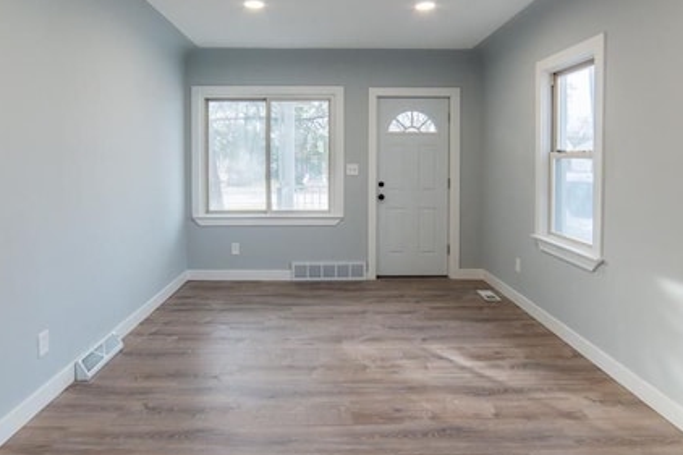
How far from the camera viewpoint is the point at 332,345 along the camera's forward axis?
14.6ft

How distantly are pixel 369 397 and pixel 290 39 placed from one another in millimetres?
4007

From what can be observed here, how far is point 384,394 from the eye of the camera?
3474mm

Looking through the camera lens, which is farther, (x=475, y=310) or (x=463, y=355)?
(x=475, y=310)

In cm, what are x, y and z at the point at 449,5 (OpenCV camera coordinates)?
(81, -166, 504)

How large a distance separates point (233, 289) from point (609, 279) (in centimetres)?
385

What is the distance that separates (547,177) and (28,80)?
3.52 m

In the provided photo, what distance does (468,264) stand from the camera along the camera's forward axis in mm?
7063

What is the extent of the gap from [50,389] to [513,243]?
3.93 meters

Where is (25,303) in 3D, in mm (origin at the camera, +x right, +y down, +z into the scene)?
(-1479, 358, 3118)

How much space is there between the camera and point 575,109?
15.1 ft

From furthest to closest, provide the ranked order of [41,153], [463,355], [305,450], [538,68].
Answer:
[538,68] → [463,355] → [41,153] → [305,450]

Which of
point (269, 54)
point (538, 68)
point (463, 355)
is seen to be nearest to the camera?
point (463, 355)

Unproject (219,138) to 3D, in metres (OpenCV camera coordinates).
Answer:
(-1.28, -0.93, 7.07)

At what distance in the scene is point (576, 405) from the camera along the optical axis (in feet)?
10.7

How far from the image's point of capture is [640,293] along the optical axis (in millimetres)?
3390

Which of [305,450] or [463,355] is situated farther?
[463,355]

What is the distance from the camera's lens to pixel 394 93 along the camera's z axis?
22.8ft

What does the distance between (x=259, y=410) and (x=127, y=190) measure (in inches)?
90.3

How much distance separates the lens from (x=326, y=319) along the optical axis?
17.1 ft

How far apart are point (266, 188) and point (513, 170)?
8.73 feet

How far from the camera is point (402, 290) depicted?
6426mm

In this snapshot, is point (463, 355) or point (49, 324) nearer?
point (49, 324)
